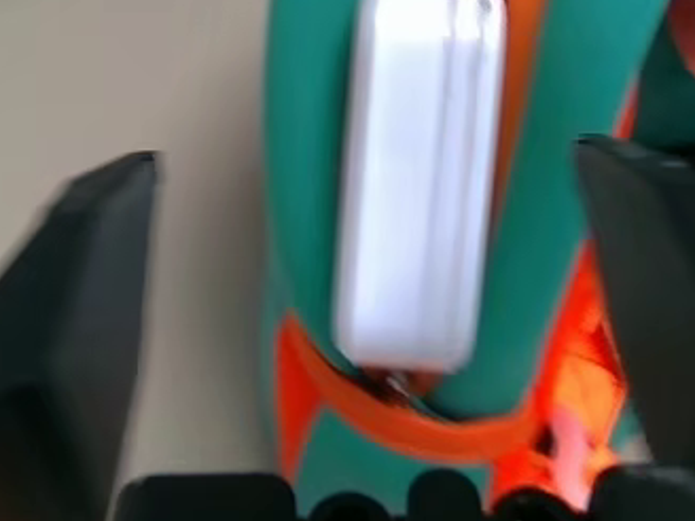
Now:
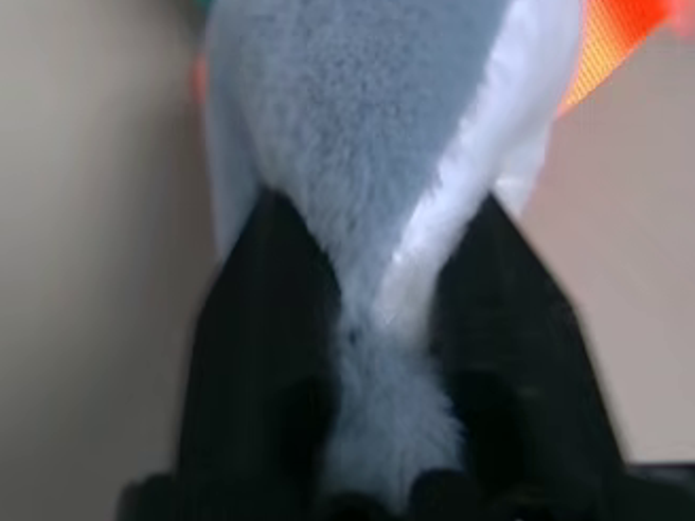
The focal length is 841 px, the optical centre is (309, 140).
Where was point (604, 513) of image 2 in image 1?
on the gripper
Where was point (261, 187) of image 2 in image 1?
out of view
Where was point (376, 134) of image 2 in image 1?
out of view
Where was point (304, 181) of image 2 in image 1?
out of view
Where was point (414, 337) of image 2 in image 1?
out of view
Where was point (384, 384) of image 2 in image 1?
out of view
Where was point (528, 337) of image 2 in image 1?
on the gripper
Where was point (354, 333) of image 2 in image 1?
out of view
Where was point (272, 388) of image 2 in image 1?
out of view
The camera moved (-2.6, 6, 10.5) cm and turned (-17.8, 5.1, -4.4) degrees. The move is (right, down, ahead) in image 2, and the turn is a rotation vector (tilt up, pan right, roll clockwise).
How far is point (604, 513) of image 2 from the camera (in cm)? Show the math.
In image 1: it moves with the camera, so can't triangulate
Depth by eye ~ 6.2 cm
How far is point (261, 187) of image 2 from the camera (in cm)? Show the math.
In image 1: out of view, so can't triangulate
Depth by eye ~ 11.0 cm
